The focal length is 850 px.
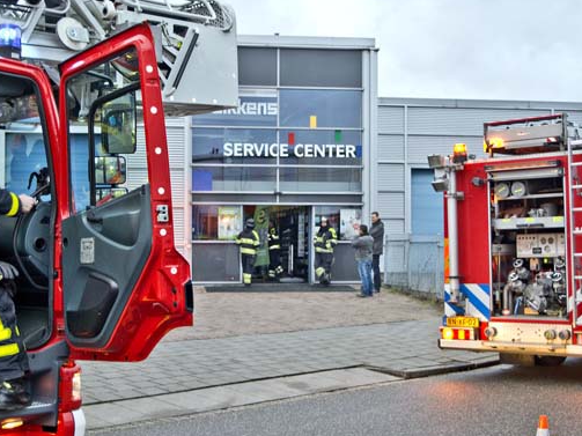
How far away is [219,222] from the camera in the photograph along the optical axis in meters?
20.7

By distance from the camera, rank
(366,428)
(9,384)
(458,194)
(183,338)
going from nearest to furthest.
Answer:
1. (9,384)
2. (366,428)
3. (458,194)
4. (183,338)

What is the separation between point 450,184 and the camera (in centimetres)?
1046

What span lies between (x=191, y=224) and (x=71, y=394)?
16043 millimetres

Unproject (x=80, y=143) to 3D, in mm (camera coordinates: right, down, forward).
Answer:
(-1200, -422, 4813)

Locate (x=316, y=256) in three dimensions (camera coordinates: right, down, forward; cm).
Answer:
(63, 95, 2102)

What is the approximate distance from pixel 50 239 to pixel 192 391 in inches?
180

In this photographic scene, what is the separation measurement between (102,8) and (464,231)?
5.76 metres

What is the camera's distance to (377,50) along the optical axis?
71.0 ft

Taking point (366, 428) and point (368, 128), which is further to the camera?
point (368, 128)

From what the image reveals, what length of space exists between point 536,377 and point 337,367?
7.80 feet

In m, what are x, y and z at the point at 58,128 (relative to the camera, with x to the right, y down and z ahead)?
(-1.30, -0.50, 4.72)

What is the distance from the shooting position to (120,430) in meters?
7.27

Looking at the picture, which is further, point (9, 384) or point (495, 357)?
point (495, 357)

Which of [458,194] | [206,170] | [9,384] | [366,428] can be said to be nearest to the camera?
[9,384]

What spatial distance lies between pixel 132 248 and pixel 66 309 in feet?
1.81

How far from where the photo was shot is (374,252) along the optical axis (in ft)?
61.8

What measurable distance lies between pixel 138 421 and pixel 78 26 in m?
3.58

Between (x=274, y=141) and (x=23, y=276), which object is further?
(x=274, y=141)

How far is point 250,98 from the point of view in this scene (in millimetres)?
21171

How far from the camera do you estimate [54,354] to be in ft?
15.0

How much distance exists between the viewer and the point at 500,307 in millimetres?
10123

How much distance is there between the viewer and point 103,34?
6.34 m
